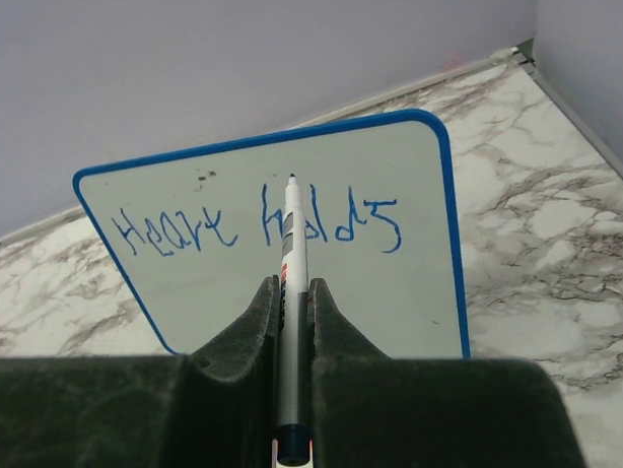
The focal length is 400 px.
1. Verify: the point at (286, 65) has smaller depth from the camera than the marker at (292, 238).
Nope
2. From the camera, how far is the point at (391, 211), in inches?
9.8 in
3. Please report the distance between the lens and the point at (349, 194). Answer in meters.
0.253 m
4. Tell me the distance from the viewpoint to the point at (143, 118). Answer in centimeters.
60.8 cm
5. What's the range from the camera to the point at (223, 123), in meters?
0.630 m
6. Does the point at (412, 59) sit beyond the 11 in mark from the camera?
Yep
